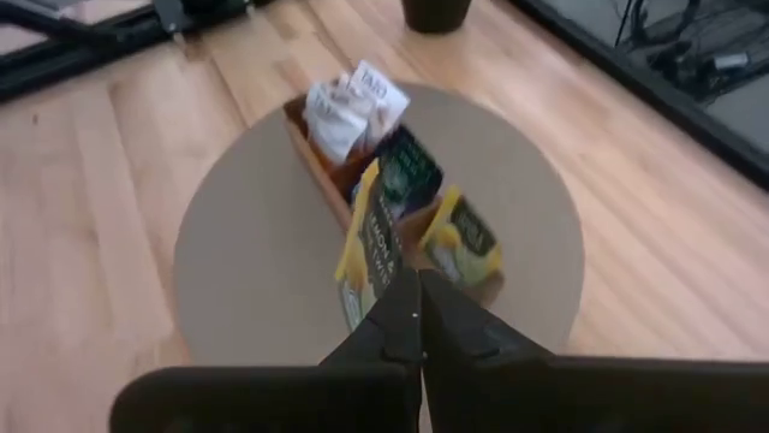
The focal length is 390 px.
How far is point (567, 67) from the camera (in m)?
0.46
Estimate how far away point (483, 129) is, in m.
0.42
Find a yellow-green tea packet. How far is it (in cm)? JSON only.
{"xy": [458, 242], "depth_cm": 27.7}
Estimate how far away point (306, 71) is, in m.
0.49
